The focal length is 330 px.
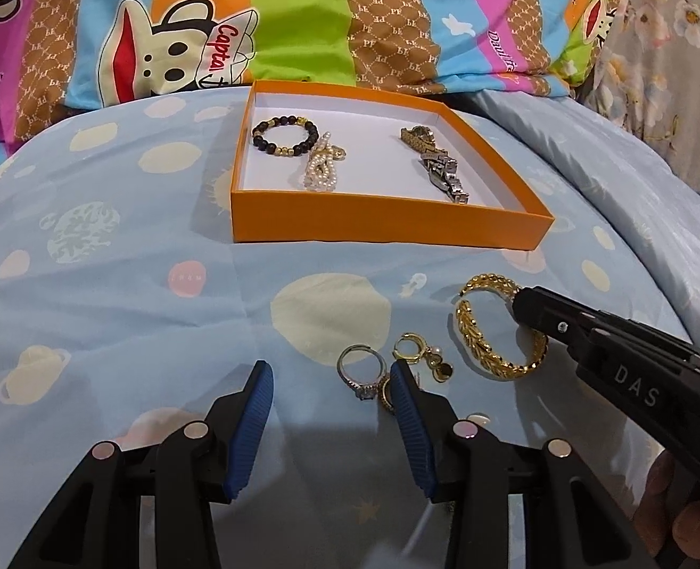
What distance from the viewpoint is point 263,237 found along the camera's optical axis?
0.166 m

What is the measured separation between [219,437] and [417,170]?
9.57 inches

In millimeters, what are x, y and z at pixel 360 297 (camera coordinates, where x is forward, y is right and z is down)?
(158, 5, 6)

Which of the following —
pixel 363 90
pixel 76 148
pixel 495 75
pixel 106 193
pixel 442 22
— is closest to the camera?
pixel 106 193

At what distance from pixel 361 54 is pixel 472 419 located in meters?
0.463

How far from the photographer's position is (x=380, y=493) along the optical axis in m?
0.103

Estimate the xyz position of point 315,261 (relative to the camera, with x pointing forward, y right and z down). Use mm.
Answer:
(167, -17, -12)

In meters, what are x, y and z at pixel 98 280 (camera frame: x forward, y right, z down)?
(0.131, -0.128, -0.002)

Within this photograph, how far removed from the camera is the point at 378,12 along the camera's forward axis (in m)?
0.378

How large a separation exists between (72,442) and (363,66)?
49.6 cm

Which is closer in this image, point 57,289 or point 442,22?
point 57,289

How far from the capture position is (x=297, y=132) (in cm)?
26.1

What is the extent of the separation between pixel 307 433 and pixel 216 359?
4.7 cm

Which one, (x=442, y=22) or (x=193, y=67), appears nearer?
(x=193, y=67)

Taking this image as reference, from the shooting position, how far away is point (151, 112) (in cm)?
25.8

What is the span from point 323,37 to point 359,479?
496 millimetres

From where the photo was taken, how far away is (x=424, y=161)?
26.3 centimetres

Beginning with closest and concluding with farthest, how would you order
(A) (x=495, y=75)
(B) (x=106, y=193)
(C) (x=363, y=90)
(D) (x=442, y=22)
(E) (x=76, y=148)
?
1. (B) (x=106, y=193)
2. (E) (x=76, y=148)
3. (C) (x=363, y=90)
4. (D) (x=442, y=22)
5. (A) (x=495, y=75)

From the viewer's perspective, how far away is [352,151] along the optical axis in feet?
0.834

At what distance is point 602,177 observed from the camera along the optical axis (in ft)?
1.045

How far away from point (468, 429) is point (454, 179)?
211 mm

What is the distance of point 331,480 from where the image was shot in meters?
0.103

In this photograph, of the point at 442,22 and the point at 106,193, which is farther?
the point at 442,22
